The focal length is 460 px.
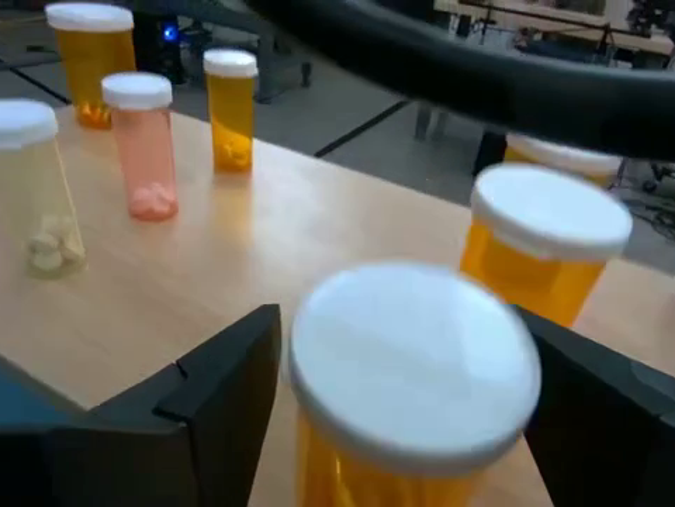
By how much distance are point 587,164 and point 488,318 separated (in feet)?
0.38

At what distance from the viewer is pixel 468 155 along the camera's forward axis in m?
2.90

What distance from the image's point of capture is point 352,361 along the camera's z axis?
7.1 centimetres

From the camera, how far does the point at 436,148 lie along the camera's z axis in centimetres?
294.1

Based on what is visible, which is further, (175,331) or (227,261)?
(227,261)

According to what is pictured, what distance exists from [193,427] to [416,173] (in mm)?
2646

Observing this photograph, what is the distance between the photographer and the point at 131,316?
16.9 cm

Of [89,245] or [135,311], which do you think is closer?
[135,311]

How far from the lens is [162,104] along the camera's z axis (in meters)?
0.19

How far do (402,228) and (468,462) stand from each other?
17.8cm

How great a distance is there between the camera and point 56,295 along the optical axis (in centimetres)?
17.5

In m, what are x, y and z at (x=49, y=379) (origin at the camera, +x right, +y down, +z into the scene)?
(-0.089, 0.039, 0.144)

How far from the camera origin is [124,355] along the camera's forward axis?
15.4 centimetres

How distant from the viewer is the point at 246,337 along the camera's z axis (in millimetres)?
86

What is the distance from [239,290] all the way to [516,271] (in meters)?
0.11

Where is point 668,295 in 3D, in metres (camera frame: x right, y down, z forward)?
(0.157, 0.020, 0.210)

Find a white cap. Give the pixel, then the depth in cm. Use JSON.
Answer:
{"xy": [415, 358], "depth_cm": 7.2}

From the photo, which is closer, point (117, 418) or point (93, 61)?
point (117, 418)
